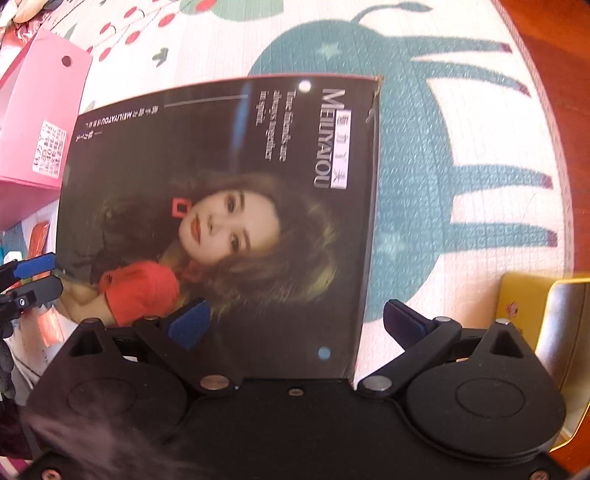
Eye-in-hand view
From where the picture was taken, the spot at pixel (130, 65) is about 9 in away.
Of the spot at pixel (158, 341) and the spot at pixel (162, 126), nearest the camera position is the spot at pixel (158, 341).
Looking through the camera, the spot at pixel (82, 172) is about 7 in away.
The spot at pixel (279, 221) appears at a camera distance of 6 in.
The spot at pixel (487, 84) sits 6 in from the camera.
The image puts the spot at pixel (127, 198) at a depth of 7 in.
